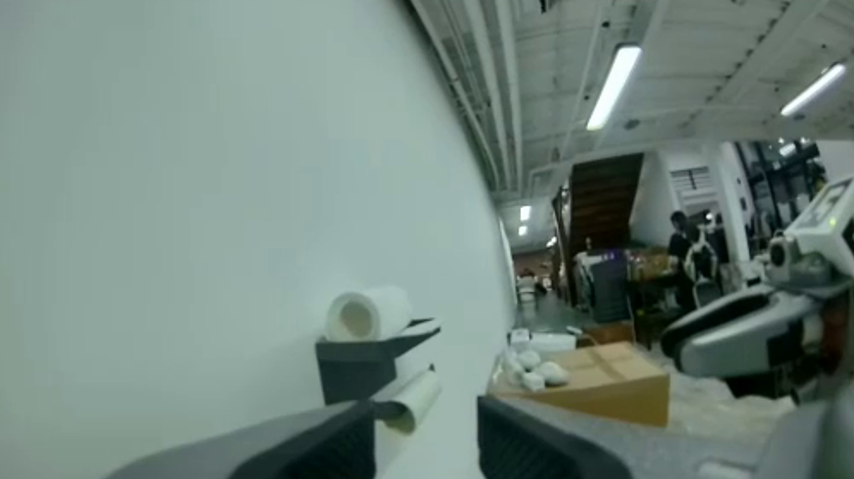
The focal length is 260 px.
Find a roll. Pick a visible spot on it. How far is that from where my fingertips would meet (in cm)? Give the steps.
Where the fingertips would meet: pixel (431, 393), depth ≈ 11.0 cm
Roll: pixel (372, 315), depth ≈ 24.9 cm
Ahead = object depth - fingertip depth = 24.9 - 11.0 = 13.9 cm
Right of the fingertips ≈ -4.9 cm
Down from the fingertips ≈ -1.4 cm
Total distance = sqrt(ahead^2 + right^2 + down^2) = sqrt(13.9^2 + (-4.9)^2 + (-1.4)^2) = 14.8 cm
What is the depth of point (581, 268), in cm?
352.6
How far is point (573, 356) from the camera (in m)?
1.226
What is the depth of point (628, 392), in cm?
77.1
